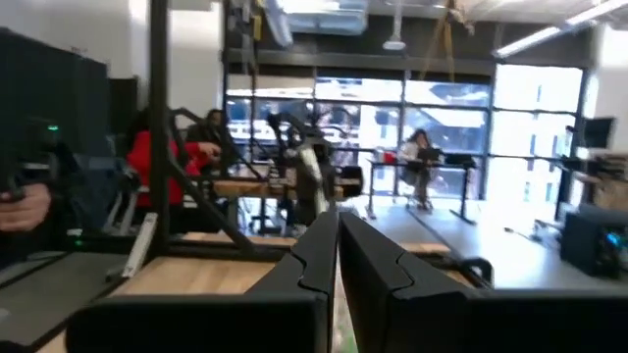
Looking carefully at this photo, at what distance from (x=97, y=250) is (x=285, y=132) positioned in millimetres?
570

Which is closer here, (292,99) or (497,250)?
(497,250)

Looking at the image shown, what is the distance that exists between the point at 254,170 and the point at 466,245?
2.285 metres

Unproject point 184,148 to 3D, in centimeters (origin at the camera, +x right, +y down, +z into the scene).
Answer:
(-76.0, -14.8, 191.1)

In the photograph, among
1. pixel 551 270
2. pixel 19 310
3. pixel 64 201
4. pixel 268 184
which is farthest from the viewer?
pixel 551 270

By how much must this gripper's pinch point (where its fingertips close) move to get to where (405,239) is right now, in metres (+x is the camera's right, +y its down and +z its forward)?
(0.936, 0.653, 3.111)

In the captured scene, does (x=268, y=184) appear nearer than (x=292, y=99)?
Yes

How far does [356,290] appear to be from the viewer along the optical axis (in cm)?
8.4

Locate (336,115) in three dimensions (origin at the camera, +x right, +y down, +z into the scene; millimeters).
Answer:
(347, -831, 4586)

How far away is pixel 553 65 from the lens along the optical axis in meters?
4.292

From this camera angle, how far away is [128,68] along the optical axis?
3.563 metres

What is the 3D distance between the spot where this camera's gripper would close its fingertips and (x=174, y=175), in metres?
0.710

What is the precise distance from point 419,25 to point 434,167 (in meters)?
1.950

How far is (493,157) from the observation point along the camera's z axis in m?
4.561

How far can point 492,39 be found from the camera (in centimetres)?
430.3

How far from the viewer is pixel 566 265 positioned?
9.076ft

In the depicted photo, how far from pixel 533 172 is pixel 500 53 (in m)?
1.741

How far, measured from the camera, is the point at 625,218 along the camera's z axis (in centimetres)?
263.4

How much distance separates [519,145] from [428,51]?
6.138 feet

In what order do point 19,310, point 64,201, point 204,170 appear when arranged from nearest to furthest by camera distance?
point 19,310 < point 64,201 < point 204,170

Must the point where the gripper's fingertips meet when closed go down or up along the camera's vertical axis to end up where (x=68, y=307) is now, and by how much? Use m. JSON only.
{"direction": "down", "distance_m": 0.216}

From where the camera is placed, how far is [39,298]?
1.892ft

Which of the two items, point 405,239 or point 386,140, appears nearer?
point 405,239

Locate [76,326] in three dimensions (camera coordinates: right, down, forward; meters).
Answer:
(-0.025, 0.016, 0.034)

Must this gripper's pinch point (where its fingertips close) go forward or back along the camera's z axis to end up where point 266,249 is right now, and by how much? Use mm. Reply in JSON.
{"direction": "forward", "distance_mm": 665}

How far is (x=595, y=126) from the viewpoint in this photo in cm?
316.8

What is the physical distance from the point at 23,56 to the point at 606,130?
5168mm
